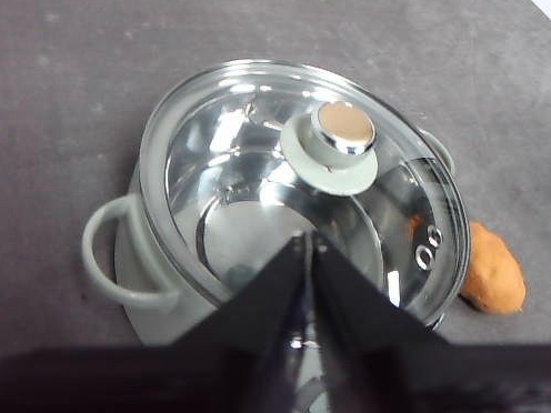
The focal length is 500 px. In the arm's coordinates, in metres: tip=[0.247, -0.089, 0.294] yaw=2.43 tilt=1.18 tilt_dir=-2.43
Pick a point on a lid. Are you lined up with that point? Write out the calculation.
Lid: pixel (262, 152)
Where the gripper would land if it went straight down: below the picture
Error right in the picture ≈ 0.027 m
Error up in the picture ≈ 0.241 m
Picture right, in the arm's axes = (cos(yaw), sin(yaw)) = (cos(2.43), sin(2.43)) = (-0.757, 0.653)
Picture up, in the arm's axes = (-sin(yaw), cos(yaw)) = (-0.653, -0.757)
Move = error right * picture right + error up * picture up = 0.027 * (-0.757, 0.653) + 0.241 * (-0.653, -0.757) = (-0.178, -0.165) m
Goal = tip + move = (0.247, -0.089) + (-0.178, -0.165) = (0.069, -0.254) m
Distance to move = sqrt((-0.178)^2 + (-0.165)^2) = 0.243 m
Lined up (within 0.02 m)? 0.243 >= 0.02, so no
